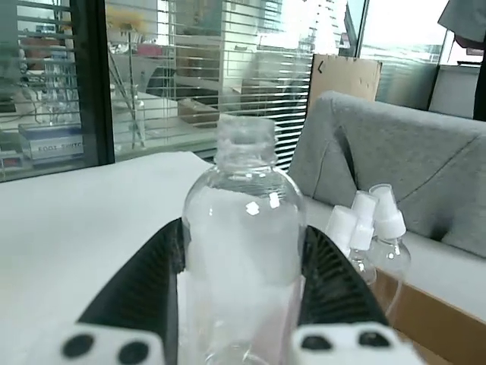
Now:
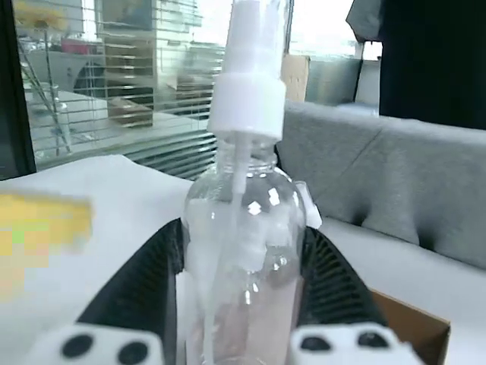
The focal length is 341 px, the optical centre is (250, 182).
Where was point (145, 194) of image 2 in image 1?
hidden
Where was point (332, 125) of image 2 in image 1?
[417, 129]
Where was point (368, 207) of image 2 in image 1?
[451, 221]
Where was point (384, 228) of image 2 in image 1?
[470, 246]
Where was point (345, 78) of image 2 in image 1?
[419, 84]
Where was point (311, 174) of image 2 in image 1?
[388, 181]
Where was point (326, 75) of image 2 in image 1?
[399, 80]
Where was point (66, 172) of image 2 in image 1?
[140, 165]
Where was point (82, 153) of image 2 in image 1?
[154, 149]
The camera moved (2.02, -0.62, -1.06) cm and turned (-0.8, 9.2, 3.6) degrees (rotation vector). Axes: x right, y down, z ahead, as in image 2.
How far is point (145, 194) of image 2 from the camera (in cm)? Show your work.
In image 1: hidden, so can't triangulate
Depth by eye ≈ 60.6 cm
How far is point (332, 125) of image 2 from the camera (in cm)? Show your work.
In image 1: (417, 129)
Lens distortion: small
With the camera's turn undone = (417, 129) rotated by (0.8, -9.2, -3.6) degrees = (350, 119)
Shift in x = 350 - 332 = 18 px
Pixels from centre = 350 - 250 = 100 px
Depth = (focal length · move right - pixels from centre · move ahead) / shift = (341 · 2.02 - 100 · (-1.06)) / 18 = (688.82 - (-106)) / 18 = 794.82 / 18 = 44.2 cm
